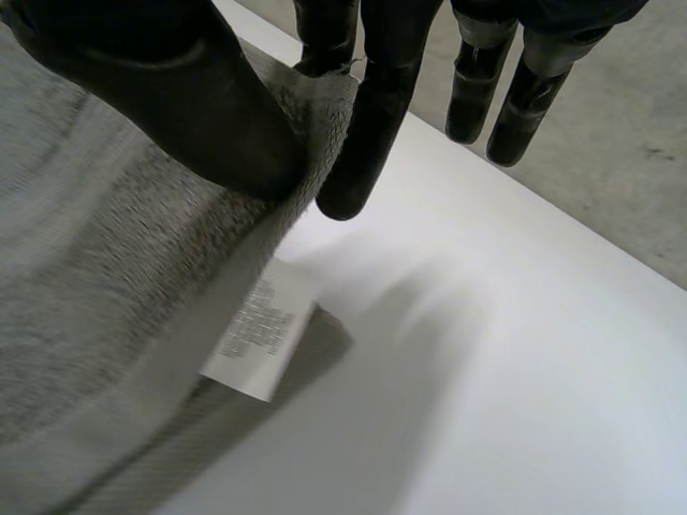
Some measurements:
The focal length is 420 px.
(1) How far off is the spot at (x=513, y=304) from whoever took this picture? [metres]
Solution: 0.289
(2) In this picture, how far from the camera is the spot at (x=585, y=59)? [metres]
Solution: 0.483
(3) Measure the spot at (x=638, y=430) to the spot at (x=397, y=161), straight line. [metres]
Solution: 0.286
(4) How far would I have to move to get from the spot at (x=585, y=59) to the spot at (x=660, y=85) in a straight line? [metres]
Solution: 0.082
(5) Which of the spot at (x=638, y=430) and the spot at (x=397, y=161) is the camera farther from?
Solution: spot at (x=397, y=161)
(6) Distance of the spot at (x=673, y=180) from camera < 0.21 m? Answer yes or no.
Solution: No
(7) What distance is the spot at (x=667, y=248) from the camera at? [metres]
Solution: 0.491
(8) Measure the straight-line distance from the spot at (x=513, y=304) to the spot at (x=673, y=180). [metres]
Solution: 0.334
